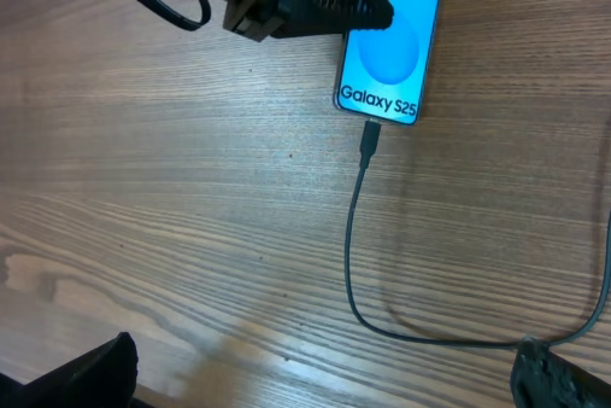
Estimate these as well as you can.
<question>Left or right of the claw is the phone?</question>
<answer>Right.</answer>
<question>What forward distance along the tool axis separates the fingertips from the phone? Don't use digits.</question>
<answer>Nine inches.</answer>
